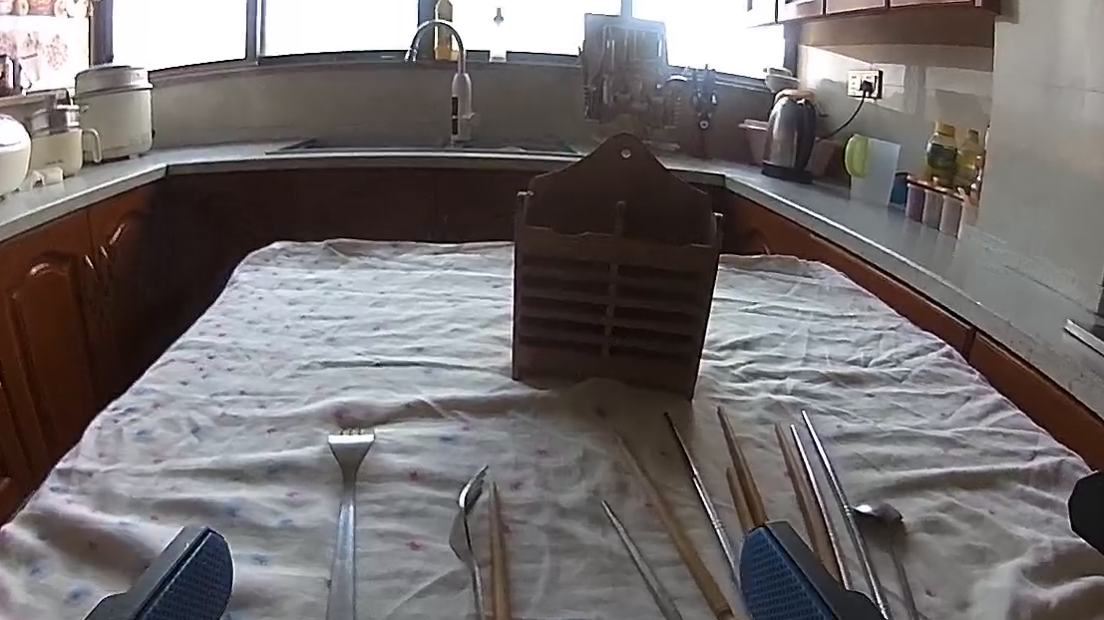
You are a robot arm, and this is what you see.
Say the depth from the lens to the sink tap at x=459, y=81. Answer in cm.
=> It's roughly 170.3 cm from the lens.
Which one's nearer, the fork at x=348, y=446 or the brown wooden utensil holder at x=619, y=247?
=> Closer: the fork
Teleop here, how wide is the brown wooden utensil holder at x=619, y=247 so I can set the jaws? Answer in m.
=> 0.143 m wide.
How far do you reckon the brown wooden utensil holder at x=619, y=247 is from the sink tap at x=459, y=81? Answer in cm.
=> The distance is about 148.9 cm.
